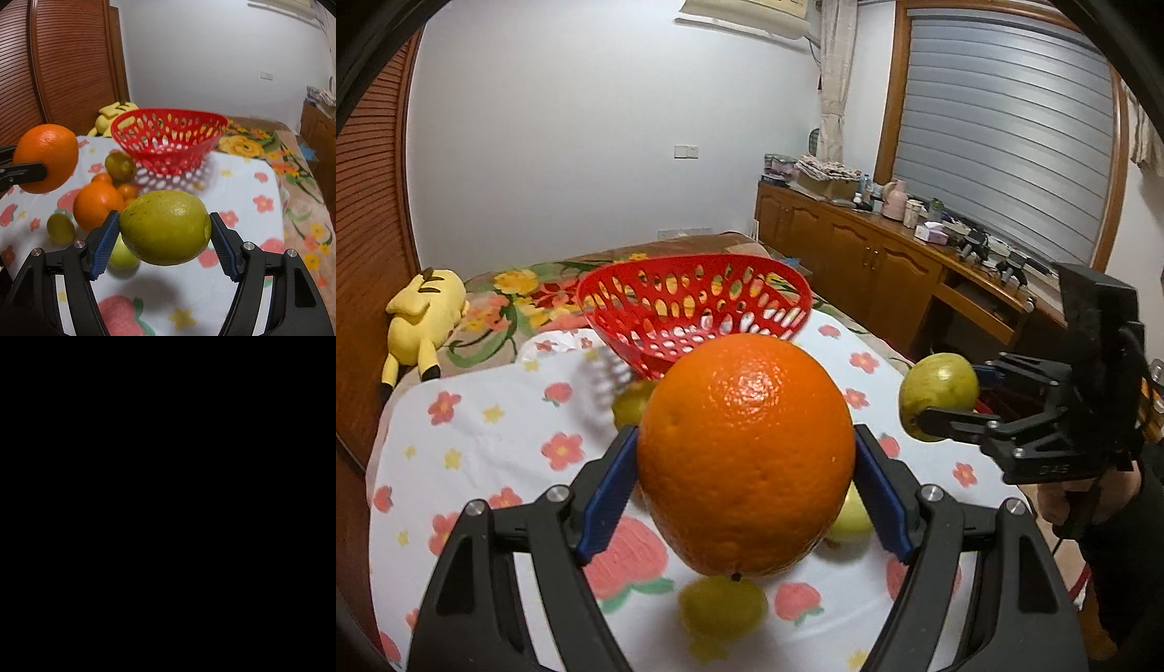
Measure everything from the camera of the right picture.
How far from the camera would you say the red perforated basket at (698,320) is? Tell me briefly.
43.7 cm, roughly.
How far from the camera would you say the point at (847,571) is? Tell me briefly.
19.2 cm, roughly.
How far from the camera would you say the point at (544,110) is? Tell me briefly.
120.6 cm, roughly.
How far from the camera would you say the point at (600,383) is? Tell me briefly.
32.9 cm, roughly.
